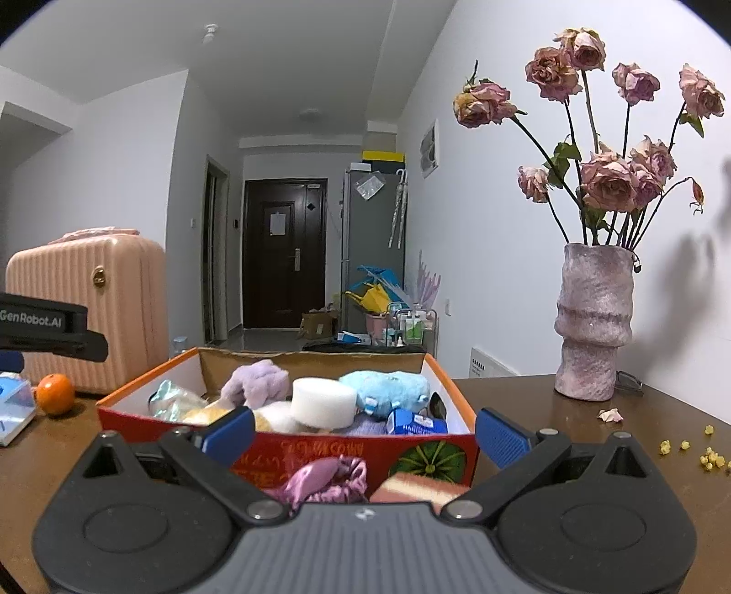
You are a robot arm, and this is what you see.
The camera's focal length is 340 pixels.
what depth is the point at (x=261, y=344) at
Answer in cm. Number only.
385
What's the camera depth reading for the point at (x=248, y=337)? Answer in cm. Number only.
416
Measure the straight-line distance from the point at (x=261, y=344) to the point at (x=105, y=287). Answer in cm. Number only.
361
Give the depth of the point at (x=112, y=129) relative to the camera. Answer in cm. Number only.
201
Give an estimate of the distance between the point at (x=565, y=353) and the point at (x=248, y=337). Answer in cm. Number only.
410
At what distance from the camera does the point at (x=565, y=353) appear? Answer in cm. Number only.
49
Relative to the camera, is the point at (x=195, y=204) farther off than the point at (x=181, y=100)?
Yep.
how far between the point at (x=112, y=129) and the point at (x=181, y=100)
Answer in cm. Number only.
75
